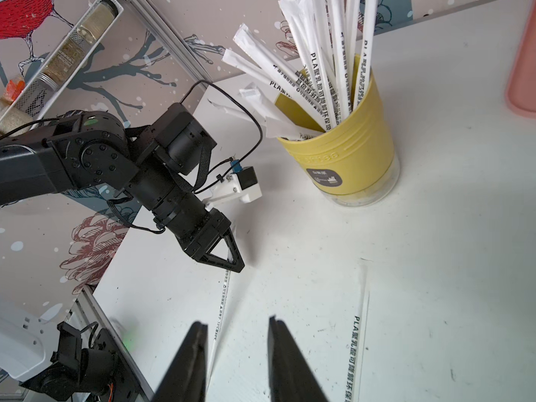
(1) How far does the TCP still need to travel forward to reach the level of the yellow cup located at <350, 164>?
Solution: about 0.199m
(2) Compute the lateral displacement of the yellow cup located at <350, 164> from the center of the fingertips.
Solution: right by 0.125m
